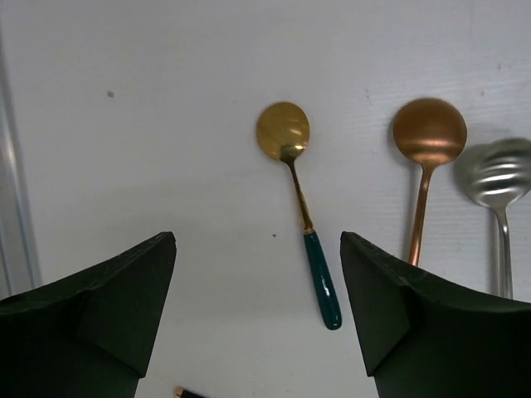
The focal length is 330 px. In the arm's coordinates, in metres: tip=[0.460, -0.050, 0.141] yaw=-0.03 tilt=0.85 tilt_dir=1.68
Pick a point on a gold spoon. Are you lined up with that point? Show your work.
Gold spoon: at (428, 126)
Where the gripper would land, going straight down: (283, 216)
Offset right in the image ≈ 0.103 m
Offset up in the image ≈ 0.064 m
Image right, in the arm's axes = (cos(yaw), sin(yaw)) = (cos(-0.03), sin(-0.03)) = (1.000, -0.030)
Image up, in the arm's axes = (-sin(yaw), cos(yaw)) = (0.030, 1.000)
Move = offset right * image right + offset up * image up = 0.103 * (1.000, -0.030) + 0.064 * (0.030, 1.000) = (0.105, 0.061) m
Target = tip + move = (0.460, -0.050) + (0.105, 0.061) = (0.565, 0.011) m
Length of the move = sqrt(0.105^2 + 0.061^2) = 0.121 m
Lined up (within 0.02 m)? 0.121 >= 0.02, so no
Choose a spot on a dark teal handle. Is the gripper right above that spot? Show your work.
Dark teal handle: at (327, 298)
Where the gripper would land, going straight down: (283, 216)
Offset right in the image ≈ 0.035 m
Offset up in the image ≈ -0.065 m
Image right, in the arm's axes = (cos(yaw), sin(yaw)) = (cos(-0.03), sin(-0.03)) = (1.000, -0.030)
Image up, in the arm's axes = (-sin(yaw), cos(yaw)) = (0.030, 1.000)
Move = offset right * image right + offset up * image up = 0.035 * (1.000, -0.030) + (-0.065) * (0.030, 1.000) = (0.033, -0.066) m
Target = tip + move = (0.460, -0.050) + (0.033, -0.066) = (0.493, -0.116) m
Length of the move = sqrt(0.033^2 + (-0.066)^2) = 0.074 m
Lined up (within 0.02 m)? 0.074 >= 0.02, so no
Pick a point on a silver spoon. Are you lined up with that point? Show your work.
Silver spoon: at (496, 178)
Where the gripper would land, going straight down: (283, 216)
Offset right in the image ≈ 0.146 m
Offset up in the image ≈ 0.028 m
Image right, in the arm's axes = (cos(yaw), sin(yaw)) = (cos(-0.03), sin(-0.03)) = (1.000, -0.030)
Image up, in the arm's axes = (-sin(yaw), cos(yaw)) = (0.030, 1.000)
Move = offset right * image right + offset up * image up = 0.146 * (1.000, -0.030) + 0.028 * (0.030, 1.000) = (0.147, 0.024) m
Target = tip + move = (0.460, -0.050) + (0.147, 0.024) = (0.607, -0.026) m
Length of the move = sqrt(0.147^2 + 0.024^2) = 0.149 m
Lined up (within 0.02 m)? 0.149 >= 0.02, so no
